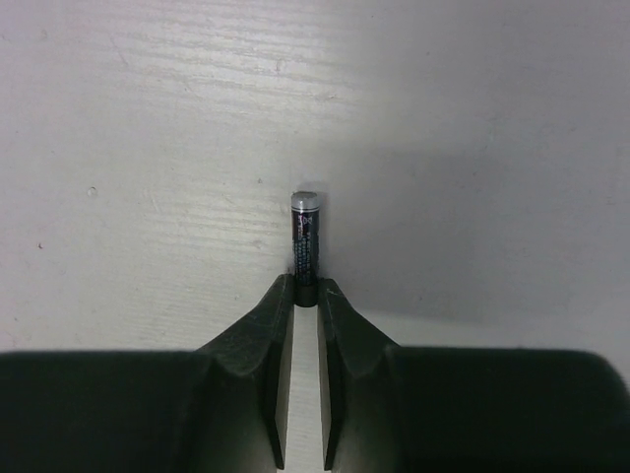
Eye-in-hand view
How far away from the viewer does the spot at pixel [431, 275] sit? 5.7 inches
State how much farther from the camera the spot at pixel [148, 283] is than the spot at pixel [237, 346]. 3.2 inches
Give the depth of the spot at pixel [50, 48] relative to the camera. 5.0 inches
